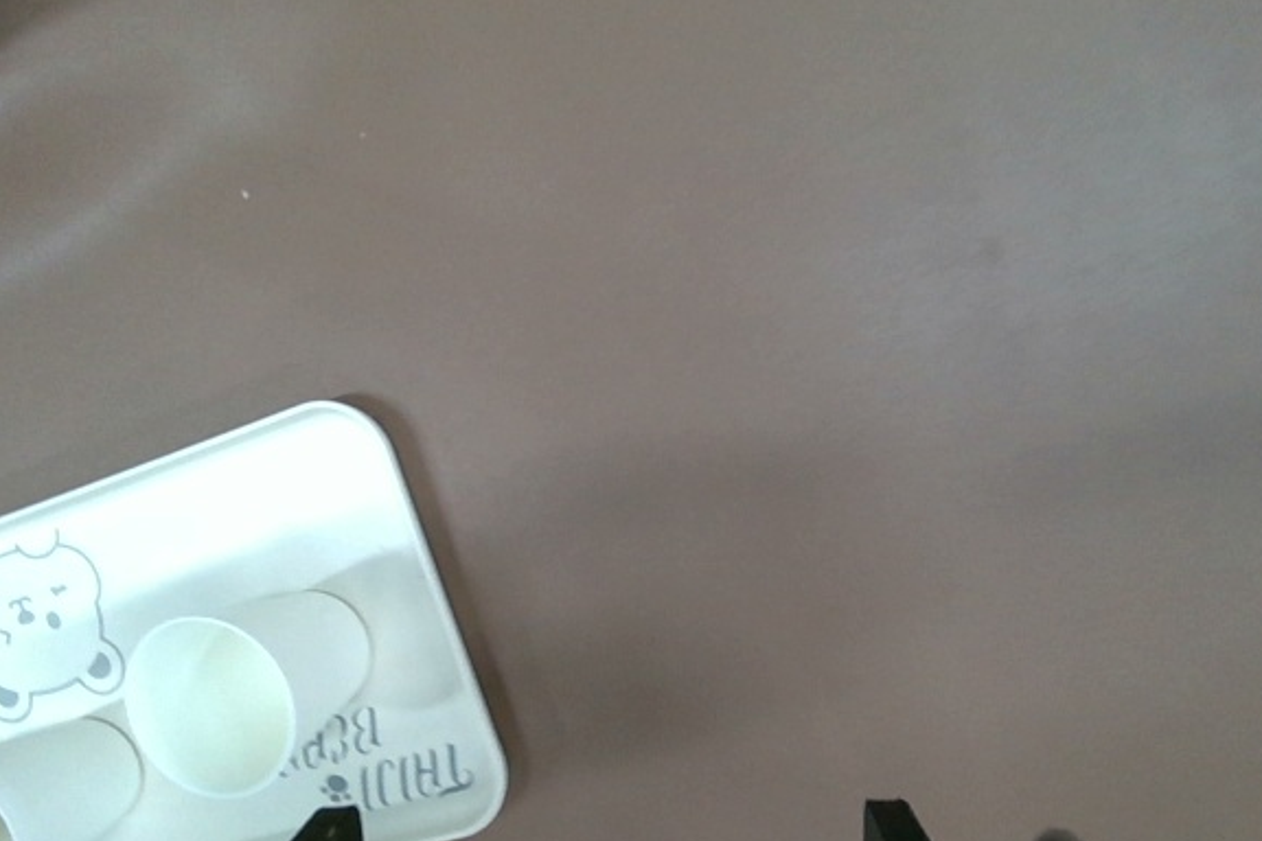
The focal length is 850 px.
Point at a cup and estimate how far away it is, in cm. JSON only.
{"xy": [242, 684], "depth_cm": 38.8}
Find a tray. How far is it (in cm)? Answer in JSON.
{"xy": [292, 502], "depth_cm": 40.8}
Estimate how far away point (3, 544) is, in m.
0.440
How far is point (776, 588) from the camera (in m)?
0.380
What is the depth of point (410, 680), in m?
0.413
